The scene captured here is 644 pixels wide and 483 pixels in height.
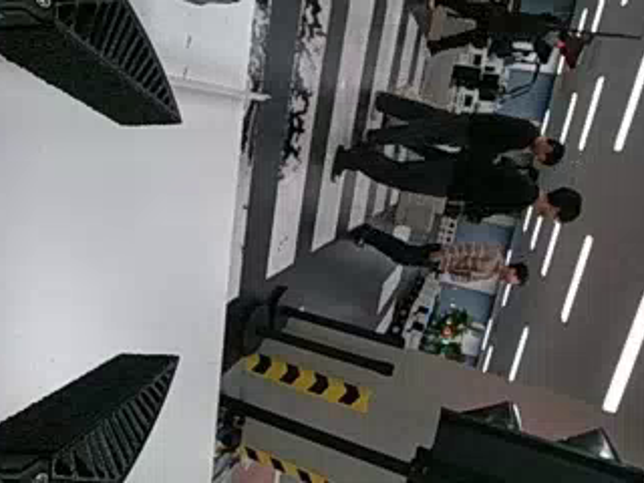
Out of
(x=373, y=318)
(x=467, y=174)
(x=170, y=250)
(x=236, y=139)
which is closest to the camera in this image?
(x=170, y=250)

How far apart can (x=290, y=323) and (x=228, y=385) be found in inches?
33.43

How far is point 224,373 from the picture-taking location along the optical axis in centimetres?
250.4

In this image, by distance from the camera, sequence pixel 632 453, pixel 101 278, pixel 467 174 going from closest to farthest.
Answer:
1. pixel 101 278
2. pixel 632 453
3. pixel 467 174

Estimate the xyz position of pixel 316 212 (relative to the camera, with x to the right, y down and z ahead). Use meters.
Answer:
(-0.034, -0.222, 3.320)

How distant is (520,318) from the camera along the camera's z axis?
29.789ft

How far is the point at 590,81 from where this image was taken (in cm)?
809.8

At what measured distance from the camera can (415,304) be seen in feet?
36.032

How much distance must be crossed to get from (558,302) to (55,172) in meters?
7.359

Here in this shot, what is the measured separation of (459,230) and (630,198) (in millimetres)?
10094

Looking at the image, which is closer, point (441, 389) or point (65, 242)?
point (65, 242)

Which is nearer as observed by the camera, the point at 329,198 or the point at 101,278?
the point at 101,278

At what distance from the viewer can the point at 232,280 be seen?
2.338 m

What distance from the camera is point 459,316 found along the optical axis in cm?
1099.4

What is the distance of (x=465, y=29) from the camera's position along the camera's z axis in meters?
5.940

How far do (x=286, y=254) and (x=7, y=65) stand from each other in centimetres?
262.5

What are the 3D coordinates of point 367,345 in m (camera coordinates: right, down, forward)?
(0.347, 0.786, 3.302)

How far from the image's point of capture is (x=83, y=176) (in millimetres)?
425

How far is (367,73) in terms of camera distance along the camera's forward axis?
366.1 centimetres

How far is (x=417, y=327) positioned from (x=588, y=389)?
5.596 meters

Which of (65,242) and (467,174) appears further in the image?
(467,174)

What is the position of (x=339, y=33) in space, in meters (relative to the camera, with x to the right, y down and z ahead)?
(0.116, -1.381, 2.870)

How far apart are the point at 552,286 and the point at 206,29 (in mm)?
7834
